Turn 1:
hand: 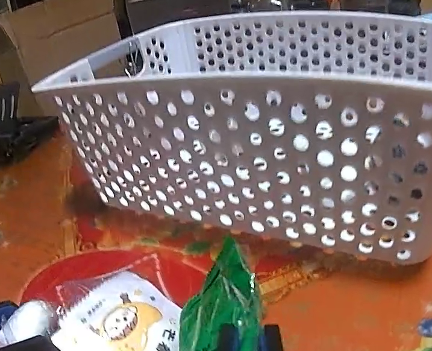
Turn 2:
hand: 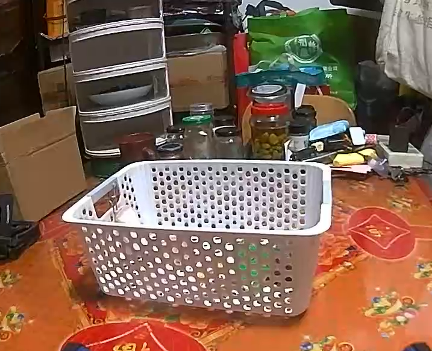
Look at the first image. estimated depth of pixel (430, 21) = 27.1 centimeters
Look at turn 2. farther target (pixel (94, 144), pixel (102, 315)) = pixel (94, 144)
